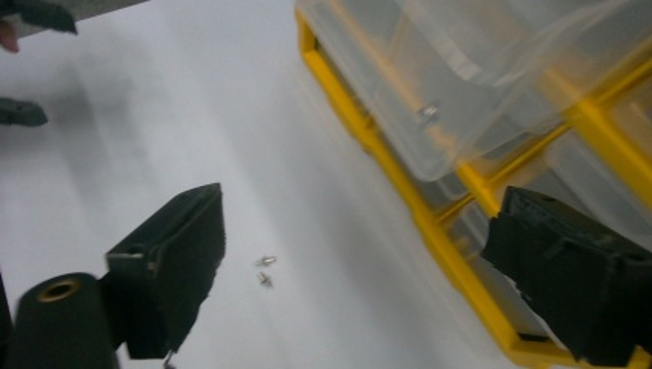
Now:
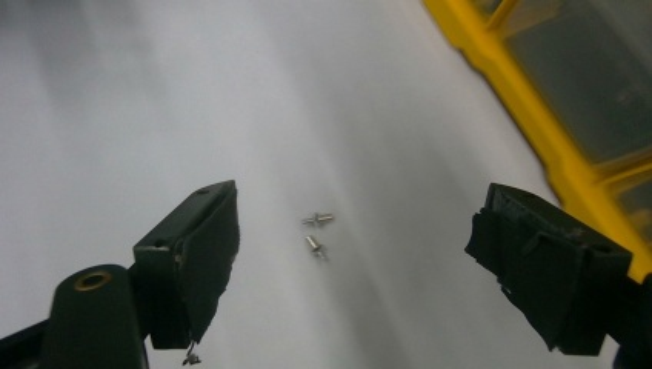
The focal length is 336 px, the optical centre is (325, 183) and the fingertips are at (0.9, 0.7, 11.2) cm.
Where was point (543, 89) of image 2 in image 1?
[401, 166]
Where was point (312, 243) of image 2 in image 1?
[261, 277]
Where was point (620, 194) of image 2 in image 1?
[447, 229]
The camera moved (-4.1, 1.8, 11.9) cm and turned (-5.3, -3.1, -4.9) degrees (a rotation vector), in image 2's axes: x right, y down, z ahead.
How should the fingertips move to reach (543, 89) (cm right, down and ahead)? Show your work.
Match in image 1: (401, 166)
Lens distortion: small
Corrected for the turn = (401, 166) rotated by (5.3, 3.1, 4.9) degrees = (424, 142)
Shift in x = 424 - 543 = -119 px
Pixels from centre = 424 - 325 = 99 px
Depth = (focal length * move right - pixels from centre * move ahead) / shift = (336 * (-4.1) - 99 * 11.9) / (-119) = (-1377.6 - 1178.1) / (-119) = -2555.7 / (-119) = 21.5 cm
Right of the camera ~ 14.1 cm
Down from the camera ~ -6.1 cm
Offset = (right, down, depth) - fingertips = (14.1, -6.1, 21.5) - (0.9, 0.7, 11.2) = (13.2, -6.8, 10.3) cm
Between the fingers? no
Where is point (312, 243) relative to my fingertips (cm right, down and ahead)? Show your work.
Match in image 1: (261, 277)
Lens distortion: small
Corrected for the turn = (261, 277) rotated by (5.3, 3.1, 4.9) degrees = (275, 239)
Shift in x = 275 - 312 = -37 px
Pixels from centre = 275 - 325 = -50 px
Depth = (focal length * move right - pixels from centre * move ahead) / shift = (336 * (-4.1) - (-50) * 11.9) / (-37) = (-1377.6 - (-595)) / (-37) = -782.6 / (-37) = 21.2 cm
Right of the camera = (x - centre x) * depth / focal length = (312 - 325) * 21.2 / 336 = -0.8 cm
Down from the camera = (y - centre y) * depth / focal length = (243 - 183) * 21.2 / 336 = 3.8 cm
Offset = (right, down, depth) - fingertips = (-0.8, 3.8, 21.2) - (0.9, 0.7, 11.2) = (-1.7, 3.1, 10.0) cm
Between the fingers? no
